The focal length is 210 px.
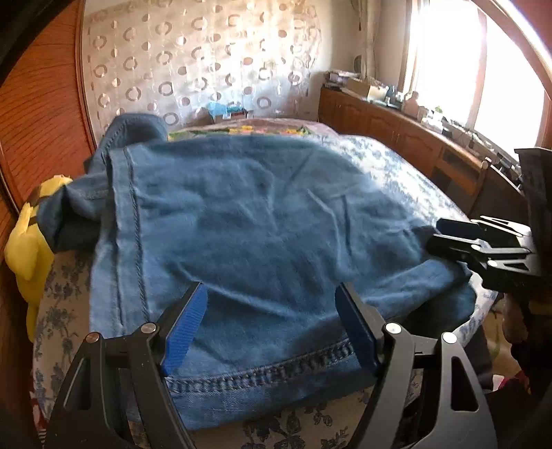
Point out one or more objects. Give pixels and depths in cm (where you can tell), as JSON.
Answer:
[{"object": "low wooden cabinet", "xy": [396, 128], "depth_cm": 132.3}, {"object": "darker blue garment", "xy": [138, 128], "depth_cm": 27.8}, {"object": "yellow plush toy", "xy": [28, 249]}]

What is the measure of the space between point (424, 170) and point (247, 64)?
183.4cm

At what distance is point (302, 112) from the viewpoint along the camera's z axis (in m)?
2.066

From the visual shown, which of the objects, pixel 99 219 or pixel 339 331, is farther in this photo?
pixel 99 219

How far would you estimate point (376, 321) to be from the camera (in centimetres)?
7.4

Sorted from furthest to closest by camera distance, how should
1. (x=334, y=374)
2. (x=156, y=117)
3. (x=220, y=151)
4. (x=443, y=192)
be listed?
1. (x=443, y=192)
2. (x=156, y=117)
3. (x=220, y=151)
4. (x=334, y=374)

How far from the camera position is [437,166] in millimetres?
1099

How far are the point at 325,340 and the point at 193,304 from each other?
7.3 cm

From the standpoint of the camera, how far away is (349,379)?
0.312 feet

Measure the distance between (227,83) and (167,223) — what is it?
213.3 centimetres

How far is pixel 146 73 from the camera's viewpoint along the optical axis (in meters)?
1.307

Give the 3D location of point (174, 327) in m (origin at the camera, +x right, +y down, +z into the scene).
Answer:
(-0.037, 0.037, 0.071)

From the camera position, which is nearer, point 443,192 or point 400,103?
point 443,192

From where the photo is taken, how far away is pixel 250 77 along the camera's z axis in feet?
5.584

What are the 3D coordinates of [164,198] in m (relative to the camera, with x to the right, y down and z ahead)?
(-0.086, -0.027, 0.157)

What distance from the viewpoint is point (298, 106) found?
2.014 metres

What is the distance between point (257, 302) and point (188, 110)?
2.171 m

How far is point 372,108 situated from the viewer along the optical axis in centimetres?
146.6
